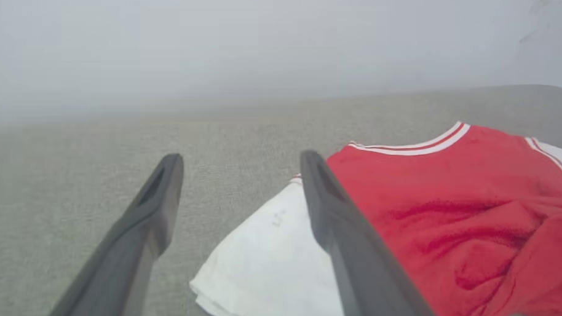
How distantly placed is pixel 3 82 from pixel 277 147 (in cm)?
42.6

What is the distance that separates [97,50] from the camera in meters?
0.41

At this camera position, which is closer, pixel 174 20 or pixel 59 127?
pixel 59 127

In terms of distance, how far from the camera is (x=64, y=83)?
429mm

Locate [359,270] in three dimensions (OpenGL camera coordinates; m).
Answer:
(0.017, -0.025, -0.068)

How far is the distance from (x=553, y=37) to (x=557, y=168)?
62.9 cm

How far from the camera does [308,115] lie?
37.6 centimetres

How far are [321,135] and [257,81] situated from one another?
9.61 inches

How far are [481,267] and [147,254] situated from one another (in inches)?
9.17

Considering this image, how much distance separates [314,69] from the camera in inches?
22.10

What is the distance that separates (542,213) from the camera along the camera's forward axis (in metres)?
0.24

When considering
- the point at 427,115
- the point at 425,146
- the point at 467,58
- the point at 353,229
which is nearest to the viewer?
the point at 353,229

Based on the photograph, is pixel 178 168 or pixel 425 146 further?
pixel 425 146

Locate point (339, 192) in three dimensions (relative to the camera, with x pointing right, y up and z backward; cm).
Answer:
(1.6, -0.9, -8.6)

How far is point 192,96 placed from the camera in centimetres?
51.4

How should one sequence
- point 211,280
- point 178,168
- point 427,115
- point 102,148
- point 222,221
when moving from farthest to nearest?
point 427,115 → point 102,148 → point 222,221 → point 211,280 → point 178,168

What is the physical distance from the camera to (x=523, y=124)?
412mm

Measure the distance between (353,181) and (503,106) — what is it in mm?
325

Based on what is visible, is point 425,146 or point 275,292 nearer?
point 275,292

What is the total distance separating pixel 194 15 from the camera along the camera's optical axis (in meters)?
0.43

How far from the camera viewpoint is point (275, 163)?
0.30 m

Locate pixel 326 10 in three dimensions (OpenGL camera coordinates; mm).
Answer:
(75, 245, -492)

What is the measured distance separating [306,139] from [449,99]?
25.5 centimetres
